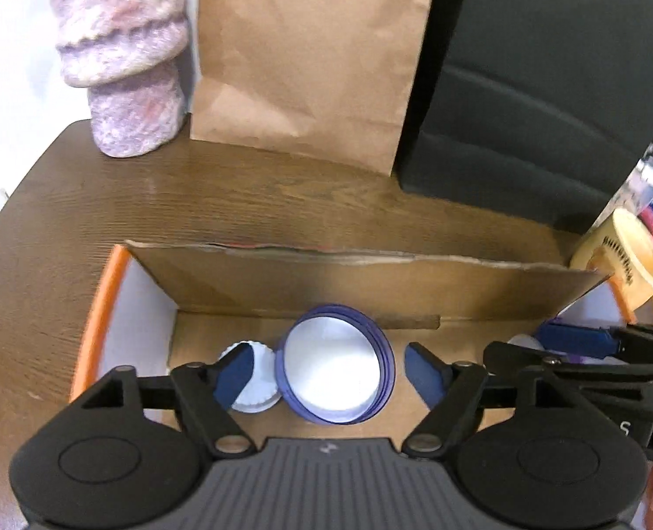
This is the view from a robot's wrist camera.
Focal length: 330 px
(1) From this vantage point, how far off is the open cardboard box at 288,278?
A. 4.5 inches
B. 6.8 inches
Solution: B
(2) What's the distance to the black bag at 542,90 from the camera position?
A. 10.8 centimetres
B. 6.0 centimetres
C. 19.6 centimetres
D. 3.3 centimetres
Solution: C
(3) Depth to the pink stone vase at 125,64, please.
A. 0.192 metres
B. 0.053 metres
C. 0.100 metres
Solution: A
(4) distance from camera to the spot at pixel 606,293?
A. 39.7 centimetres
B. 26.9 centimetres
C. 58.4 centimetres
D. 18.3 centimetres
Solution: D
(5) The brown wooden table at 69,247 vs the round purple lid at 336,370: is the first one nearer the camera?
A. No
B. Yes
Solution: A
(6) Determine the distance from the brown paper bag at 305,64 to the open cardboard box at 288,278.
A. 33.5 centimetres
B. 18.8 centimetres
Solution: B
